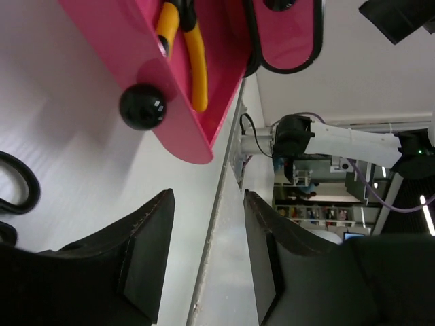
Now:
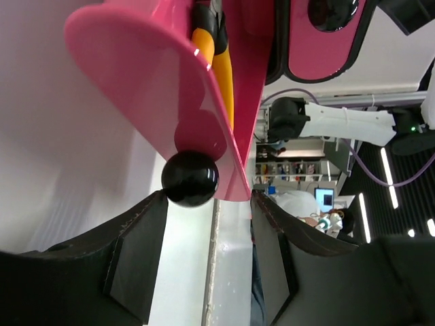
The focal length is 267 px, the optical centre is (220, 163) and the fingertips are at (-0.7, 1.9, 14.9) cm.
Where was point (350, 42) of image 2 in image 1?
[311, 26]
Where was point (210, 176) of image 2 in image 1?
[157, 105]
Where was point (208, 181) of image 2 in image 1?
[154, 108]
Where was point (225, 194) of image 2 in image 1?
[187, 151]
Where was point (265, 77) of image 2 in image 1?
[245, 68]
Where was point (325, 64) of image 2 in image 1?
[295, 52]
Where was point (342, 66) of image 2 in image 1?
[311, 53]
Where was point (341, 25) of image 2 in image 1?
[289, 2]
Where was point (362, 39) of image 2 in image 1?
[321, 22]
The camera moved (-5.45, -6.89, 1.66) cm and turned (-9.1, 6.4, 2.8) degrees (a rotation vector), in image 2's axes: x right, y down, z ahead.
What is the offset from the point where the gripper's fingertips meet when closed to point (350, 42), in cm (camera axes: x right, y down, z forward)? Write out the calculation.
Same point in image 1: (311, 26)
Lens distortion: small
With the camera's turn undone = (311, 26) rotated by (9.1, -6.4, -2.8) degrees = (278, -31)
Shift in y = -31 - 42 = -73 px
Pixels from centre = -31 - 163 = -194 px
Depth = (focal length * move down - pixels from centre * move ahead) / shift = (267 * (-6.89) - (-194) * 1.66) / (-73) = (-1839.63 - (-322.04)) / (-73) = -1517.59 / (-73) = 20.8 cm
Right of the camera ≈ 10.3 cm
Down from the camera ≈ -9.5 cm
Offset = (right, down, depth) - fingertips = (10.3, -9.5, 20.8) - (-0.7, 1.9, 14.9) = (11.0, -11.4, 5.9) cm
Between the fingers? no
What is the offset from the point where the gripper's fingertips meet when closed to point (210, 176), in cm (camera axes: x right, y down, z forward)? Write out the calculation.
Same point in image 1: (157, 105)
Lens distortion: small
With the camera's turn undone = (157, 105) rotated by (9.1, -6.4, -2.8) degrees = (116, 60)
Shift in y = 60 - 176 = -116 px
Pixels from centre = 60 - 163 = -103 px
Depth = (focal length * move down - pixels from centre * move ahead) / shift = (267 * (-6.89) - (-103) * 1.66) / (-116) = (-1839.63 - (-170.98)) / (-116) = -1668.65 / (-116) = 14.4 cm
Right of the camera = (x - centre x) * depth / focal length = (210 - 220) * 14.4 / 267 = -0.5 cm
Down from the camera = (y - centre y) * depth / focal length = (176 - 163) * 14.4 / 267 = 0.7 cm
Offset = (right, down, depth) - fingertips = (-0.5, 0.7, 14.4) - (-0.7, 1.9, 14.9) = (0.2, -1.2, -0.5) cm
Between the fingers? maybe
